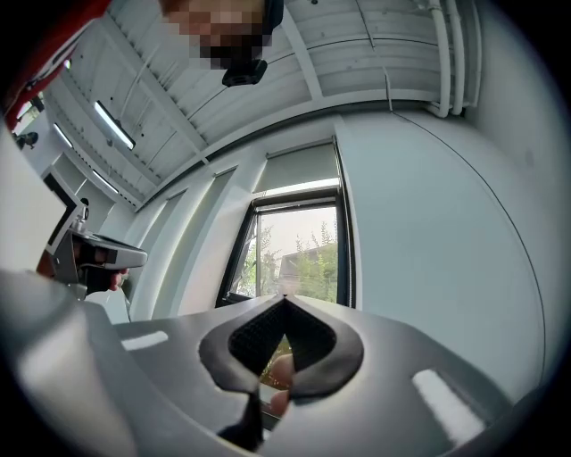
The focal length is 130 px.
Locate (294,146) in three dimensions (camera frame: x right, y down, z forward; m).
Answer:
(0.107, -0.863, 1.294)

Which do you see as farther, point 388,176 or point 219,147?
point 219,147

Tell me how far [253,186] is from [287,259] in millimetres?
707

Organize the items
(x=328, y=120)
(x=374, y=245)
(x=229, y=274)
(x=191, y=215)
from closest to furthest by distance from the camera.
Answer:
(x=374, y=245) < (x=229, y=274) < (x=328, y=120) < (x=191, y=215)

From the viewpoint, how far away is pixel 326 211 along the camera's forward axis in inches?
38.80

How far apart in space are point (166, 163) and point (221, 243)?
8.762ft

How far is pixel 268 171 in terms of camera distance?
1255 millimetres

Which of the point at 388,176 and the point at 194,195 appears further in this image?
the point at 194,195

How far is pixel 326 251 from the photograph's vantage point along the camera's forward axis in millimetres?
932

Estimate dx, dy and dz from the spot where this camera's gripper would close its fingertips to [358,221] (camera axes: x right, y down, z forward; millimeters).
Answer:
(257, -77, 320)

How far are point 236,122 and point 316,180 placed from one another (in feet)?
4.49

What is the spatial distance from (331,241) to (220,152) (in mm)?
1930

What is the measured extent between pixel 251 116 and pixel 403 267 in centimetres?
190.7

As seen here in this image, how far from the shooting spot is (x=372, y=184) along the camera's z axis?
1.597 feet

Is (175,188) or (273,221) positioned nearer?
(273,221)

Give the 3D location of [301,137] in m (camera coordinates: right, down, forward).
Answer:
(0.165, -0.914, 1.205)

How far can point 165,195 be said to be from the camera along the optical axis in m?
2.48

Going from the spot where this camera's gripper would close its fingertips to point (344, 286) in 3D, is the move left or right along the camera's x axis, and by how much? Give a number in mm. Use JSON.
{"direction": "right", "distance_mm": 279}

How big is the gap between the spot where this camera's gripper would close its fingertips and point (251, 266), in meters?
1.02

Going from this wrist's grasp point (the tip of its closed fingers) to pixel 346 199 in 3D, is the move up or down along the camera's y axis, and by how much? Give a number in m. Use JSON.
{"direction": "up", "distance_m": 0.229}

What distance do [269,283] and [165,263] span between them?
1.12 meters

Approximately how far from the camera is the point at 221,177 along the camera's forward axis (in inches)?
66.27

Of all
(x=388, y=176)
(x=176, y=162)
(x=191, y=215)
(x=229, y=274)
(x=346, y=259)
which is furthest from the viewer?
(x=176, y=162)

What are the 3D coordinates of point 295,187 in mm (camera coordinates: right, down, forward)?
(86, -318, 1024)

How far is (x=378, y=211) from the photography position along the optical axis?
0.42m

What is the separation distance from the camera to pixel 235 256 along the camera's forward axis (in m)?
0.90

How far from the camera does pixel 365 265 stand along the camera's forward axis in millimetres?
347
